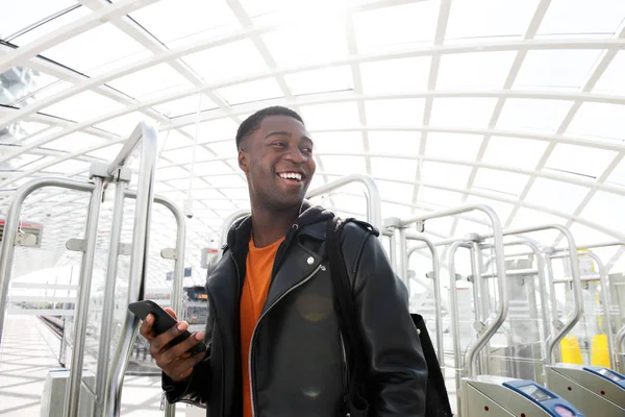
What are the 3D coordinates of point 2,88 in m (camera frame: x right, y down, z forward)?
(-7.94, -3.08, 10.52)

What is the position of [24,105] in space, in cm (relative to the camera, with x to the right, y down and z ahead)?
(-785, -280, 1119)

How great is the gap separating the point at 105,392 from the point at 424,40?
10412mm

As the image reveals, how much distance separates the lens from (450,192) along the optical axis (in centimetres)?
1753

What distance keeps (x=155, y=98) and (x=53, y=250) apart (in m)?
9.93

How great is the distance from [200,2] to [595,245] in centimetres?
862

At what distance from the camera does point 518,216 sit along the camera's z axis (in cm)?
1738

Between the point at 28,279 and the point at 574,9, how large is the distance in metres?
10.9

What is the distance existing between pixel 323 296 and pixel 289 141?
0.57 m

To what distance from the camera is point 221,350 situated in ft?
4.10

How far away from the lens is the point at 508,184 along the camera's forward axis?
16.4m

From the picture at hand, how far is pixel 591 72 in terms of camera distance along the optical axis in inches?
408

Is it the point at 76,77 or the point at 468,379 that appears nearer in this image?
the point at 468,379

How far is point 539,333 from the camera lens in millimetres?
6910

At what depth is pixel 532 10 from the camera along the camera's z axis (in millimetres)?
8727

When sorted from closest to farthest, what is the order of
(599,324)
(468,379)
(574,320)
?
1. (468,379)
2. (574,320)
3. (599,324)

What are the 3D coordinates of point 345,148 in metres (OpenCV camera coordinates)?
(1.26, -2.30, 15.73)

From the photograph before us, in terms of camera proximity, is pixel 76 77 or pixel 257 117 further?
pixel 76 77

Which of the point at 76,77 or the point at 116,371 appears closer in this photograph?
the point at 116,371

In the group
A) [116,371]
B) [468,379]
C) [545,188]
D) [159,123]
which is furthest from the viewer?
[545,188]

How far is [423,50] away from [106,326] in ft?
31.7

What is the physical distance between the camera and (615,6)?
8930 mm

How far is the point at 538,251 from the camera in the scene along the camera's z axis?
5.59 metres
